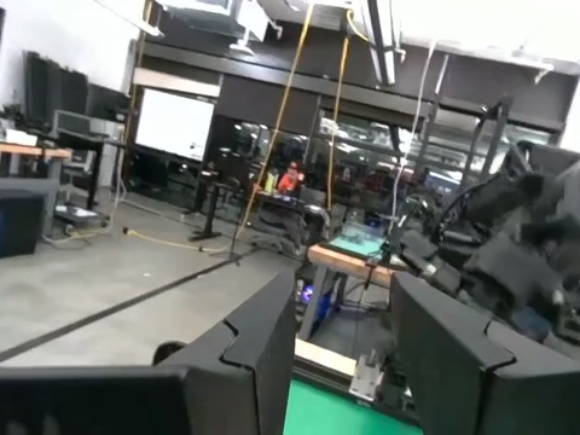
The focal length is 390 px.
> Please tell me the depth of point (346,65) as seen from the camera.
514.7cm
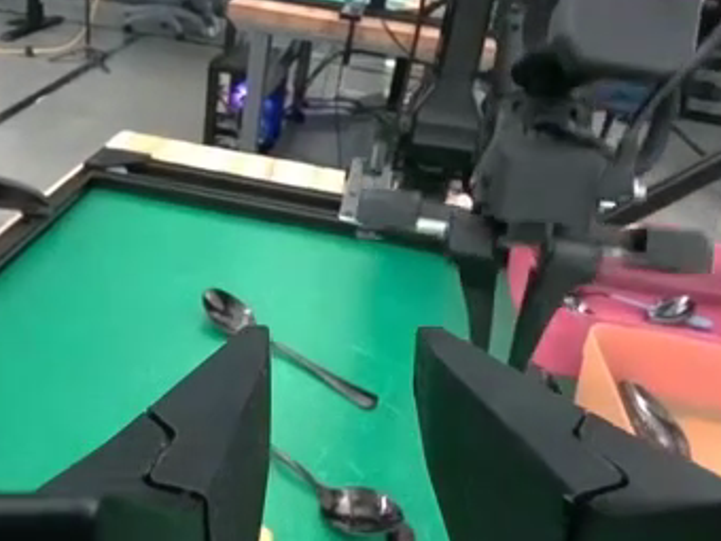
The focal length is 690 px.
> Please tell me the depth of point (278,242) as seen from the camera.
69.9cm
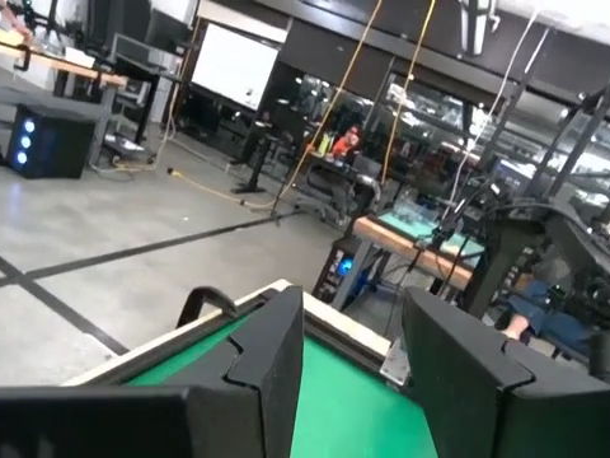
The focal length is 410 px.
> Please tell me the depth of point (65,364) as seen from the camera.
157.6cm
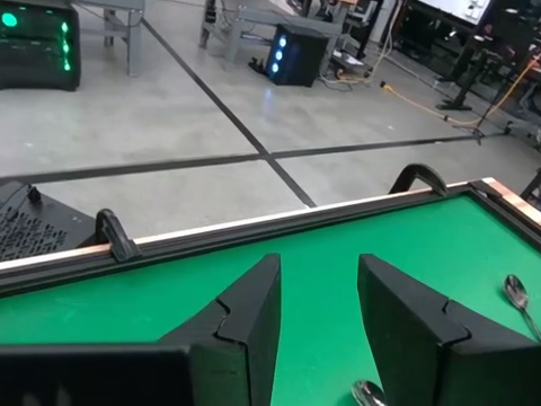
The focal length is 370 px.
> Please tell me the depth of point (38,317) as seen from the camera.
32.9cm
